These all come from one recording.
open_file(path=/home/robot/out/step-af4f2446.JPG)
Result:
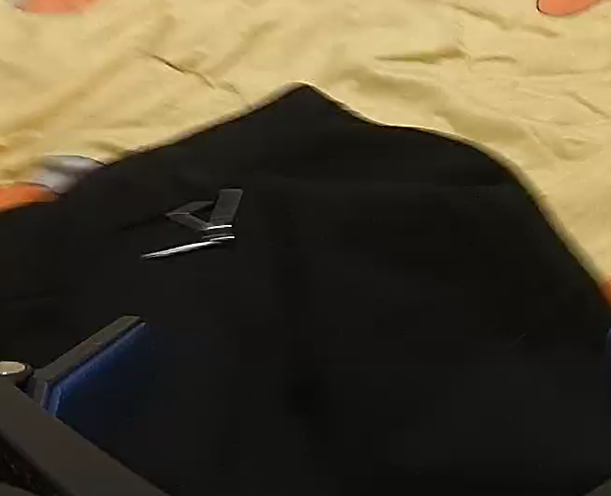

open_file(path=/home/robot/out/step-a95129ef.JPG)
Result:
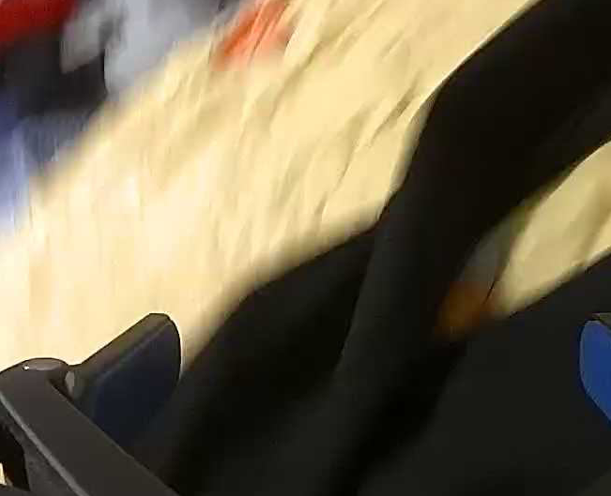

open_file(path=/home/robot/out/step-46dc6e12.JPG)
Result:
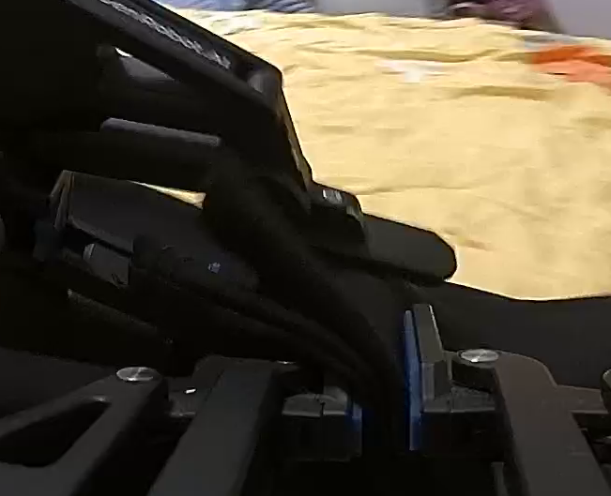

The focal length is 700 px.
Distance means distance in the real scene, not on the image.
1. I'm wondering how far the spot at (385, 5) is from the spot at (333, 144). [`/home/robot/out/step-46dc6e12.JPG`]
62.9 inches
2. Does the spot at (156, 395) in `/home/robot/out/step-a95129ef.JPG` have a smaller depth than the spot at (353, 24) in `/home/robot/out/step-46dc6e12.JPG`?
Yes
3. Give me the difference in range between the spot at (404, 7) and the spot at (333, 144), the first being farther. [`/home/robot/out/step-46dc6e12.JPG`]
58.0 inches
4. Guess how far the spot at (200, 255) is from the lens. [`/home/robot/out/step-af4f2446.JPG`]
10.0 inches
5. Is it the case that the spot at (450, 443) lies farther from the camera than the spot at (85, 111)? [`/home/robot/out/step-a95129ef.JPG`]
No
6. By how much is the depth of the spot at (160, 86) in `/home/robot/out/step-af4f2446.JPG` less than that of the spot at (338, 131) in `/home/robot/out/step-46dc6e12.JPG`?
4.6 inches
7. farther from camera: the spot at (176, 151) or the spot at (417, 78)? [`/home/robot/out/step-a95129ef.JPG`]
The spot at (176, 151)
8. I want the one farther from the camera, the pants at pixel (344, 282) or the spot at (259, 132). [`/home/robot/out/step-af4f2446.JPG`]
The spot at (259, 132)
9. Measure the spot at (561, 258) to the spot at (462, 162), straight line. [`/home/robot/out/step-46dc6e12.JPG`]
4.8 inches
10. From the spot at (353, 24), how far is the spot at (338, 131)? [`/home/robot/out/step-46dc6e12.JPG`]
12.7 inches
